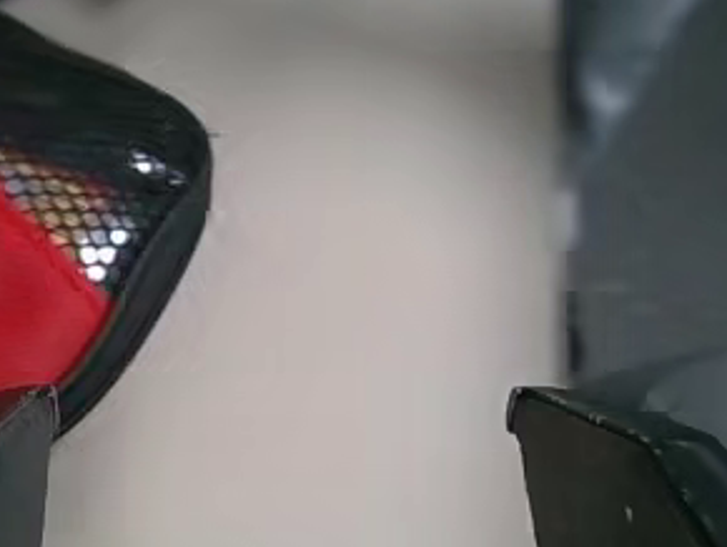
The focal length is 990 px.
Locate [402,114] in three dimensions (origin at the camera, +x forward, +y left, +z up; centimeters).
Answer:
(28.4, -1.0, 4.5)

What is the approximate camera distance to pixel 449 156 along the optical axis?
281mm

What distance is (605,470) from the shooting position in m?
0.09

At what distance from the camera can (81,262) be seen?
20.0 centimetres

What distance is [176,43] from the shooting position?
0.884 feet

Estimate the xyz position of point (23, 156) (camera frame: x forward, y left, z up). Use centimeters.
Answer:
(21.1, 7.5, 2.6)

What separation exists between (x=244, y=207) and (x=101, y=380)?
6.9 centimetres

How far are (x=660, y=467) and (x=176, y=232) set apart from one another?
0.15 meters

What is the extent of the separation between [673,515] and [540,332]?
7.16 inches

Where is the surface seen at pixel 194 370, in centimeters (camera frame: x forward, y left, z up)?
(21.3, 3.7, -2.1)

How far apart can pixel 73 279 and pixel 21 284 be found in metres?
0.01

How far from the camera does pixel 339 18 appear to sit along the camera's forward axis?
298 mm

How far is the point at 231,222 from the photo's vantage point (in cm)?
24.1

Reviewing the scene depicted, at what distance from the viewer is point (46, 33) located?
257 mm

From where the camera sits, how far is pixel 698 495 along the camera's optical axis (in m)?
0.08

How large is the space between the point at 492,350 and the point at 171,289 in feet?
0.27

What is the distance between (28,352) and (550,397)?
0.388ft

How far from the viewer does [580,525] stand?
0.306 feet
